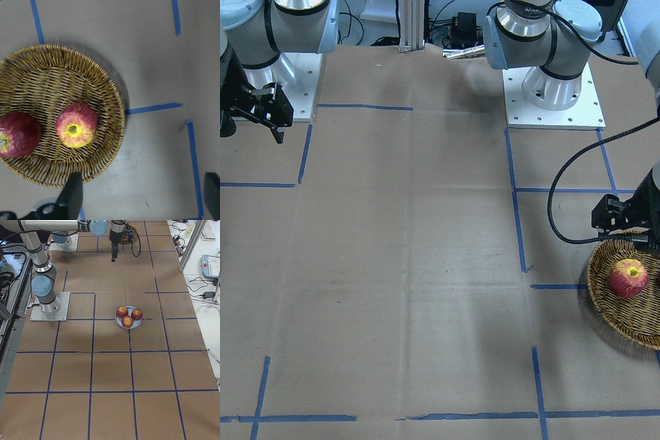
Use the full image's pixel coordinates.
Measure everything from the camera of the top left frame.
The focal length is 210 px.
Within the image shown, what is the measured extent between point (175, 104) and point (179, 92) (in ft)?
0.071

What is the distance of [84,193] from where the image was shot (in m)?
0.420

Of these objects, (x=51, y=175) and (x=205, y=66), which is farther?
(x=51, y=175)

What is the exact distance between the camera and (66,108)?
0.327 m

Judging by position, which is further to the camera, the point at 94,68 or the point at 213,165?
the point at 213,165

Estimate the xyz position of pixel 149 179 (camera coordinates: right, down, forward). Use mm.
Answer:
(75, 133, 400)

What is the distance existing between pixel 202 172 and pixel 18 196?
363mm

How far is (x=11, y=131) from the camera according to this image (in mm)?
325

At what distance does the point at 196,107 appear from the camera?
1.183 feet

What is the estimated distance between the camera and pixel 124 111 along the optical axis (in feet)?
1.142

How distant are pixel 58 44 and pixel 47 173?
23.0 centimetres

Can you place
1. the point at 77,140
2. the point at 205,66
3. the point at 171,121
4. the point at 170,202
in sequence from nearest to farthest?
1. the point at 77,140
2. the point at 205,66
3. the point at 171,121
4. the point at 170,202

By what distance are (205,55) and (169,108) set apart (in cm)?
10.5

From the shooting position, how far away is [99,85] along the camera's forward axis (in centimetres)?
35.8

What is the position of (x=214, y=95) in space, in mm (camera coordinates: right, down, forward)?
(179, -25, 353)

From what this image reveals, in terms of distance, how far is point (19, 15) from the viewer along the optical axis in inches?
14.11

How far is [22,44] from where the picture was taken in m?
0.368

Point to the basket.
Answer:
(42,78)

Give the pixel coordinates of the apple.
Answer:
[76, 125]
